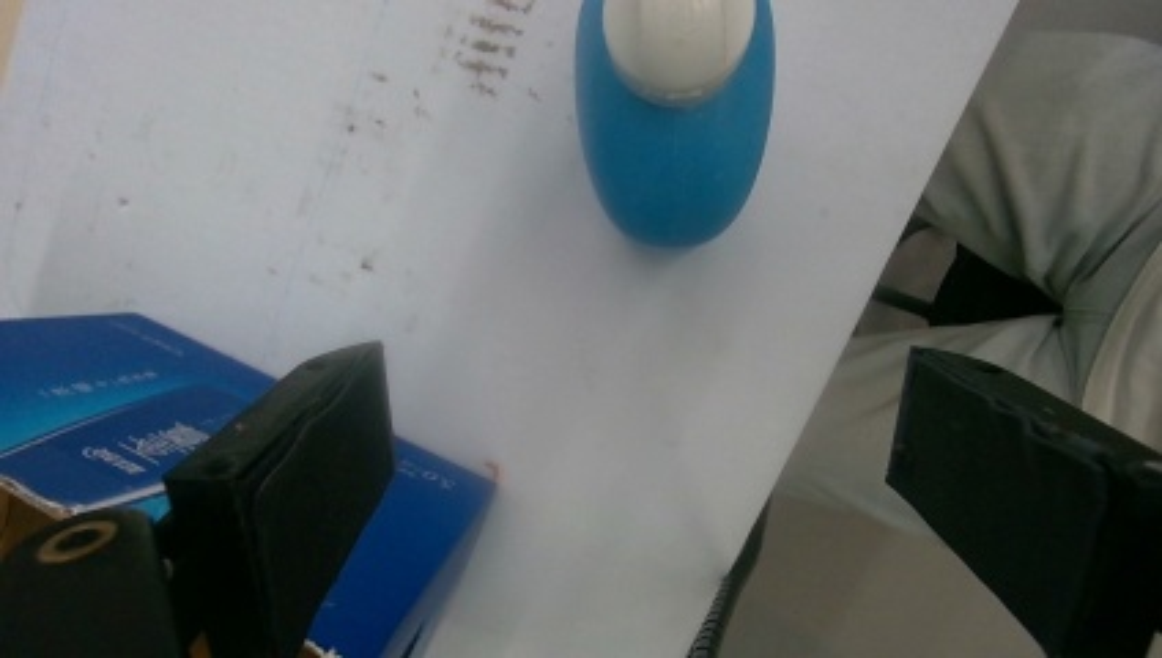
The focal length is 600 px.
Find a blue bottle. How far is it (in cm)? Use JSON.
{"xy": [675, 56], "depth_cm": 12.6}
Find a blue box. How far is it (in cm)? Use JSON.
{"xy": [119, 390], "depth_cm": 26.9}
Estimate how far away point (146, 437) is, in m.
0.244
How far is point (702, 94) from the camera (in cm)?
13.3
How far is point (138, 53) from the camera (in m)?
0.338
